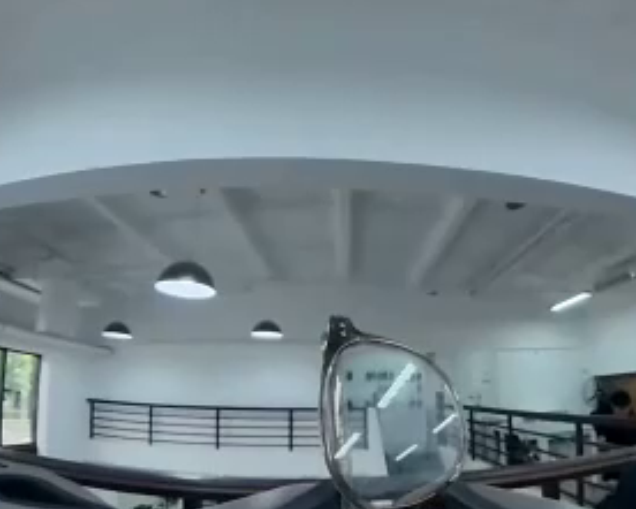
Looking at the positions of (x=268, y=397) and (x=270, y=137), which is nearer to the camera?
(x=270, y=137)

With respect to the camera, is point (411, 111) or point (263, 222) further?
point (263, 222)

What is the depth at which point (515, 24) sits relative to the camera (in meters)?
1.715

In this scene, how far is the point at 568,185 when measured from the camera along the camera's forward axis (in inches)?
51.27

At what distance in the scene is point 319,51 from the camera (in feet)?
5.301

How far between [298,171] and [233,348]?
19.278ft

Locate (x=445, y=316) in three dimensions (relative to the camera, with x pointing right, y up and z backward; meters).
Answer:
(2.628, -1.267, -6.797)

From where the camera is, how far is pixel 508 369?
20.261ft

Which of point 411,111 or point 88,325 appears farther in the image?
point 88,325

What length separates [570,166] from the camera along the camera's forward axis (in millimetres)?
1331

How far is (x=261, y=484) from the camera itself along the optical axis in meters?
1.029

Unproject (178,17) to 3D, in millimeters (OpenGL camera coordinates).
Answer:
(-802, 1295, -1788)

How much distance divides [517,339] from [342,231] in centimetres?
450.7

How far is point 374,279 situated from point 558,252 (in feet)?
11.535

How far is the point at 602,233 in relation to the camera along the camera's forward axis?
3.983 m

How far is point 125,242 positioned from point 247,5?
4.310m

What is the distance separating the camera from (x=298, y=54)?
5.302 ft

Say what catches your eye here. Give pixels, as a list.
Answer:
- glasses (392,422)
